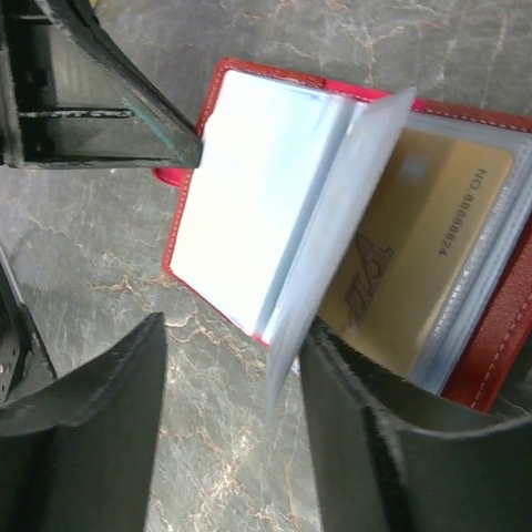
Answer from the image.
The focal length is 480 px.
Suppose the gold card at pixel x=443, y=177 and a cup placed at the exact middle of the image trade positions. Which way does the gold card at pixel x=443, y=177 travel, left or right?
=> left
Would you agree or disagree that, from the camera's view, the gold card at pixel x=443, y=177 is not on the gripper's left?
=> agree
